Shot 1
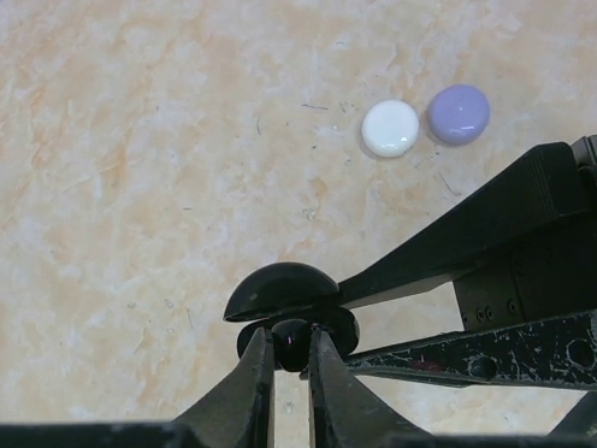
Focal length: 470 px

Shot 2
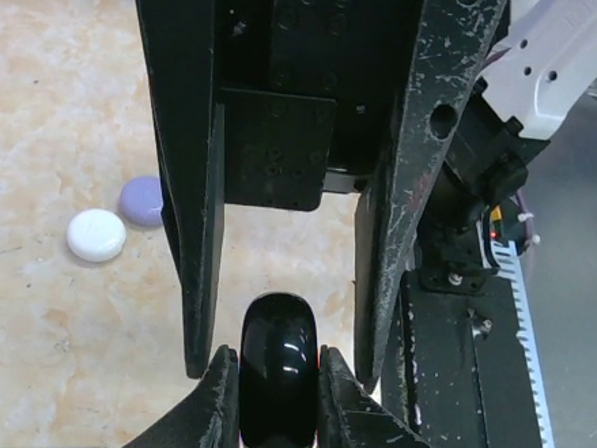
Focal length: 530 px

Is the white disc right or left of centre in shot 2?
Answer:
Left
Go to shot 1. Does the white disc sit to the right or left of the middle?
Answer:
Right
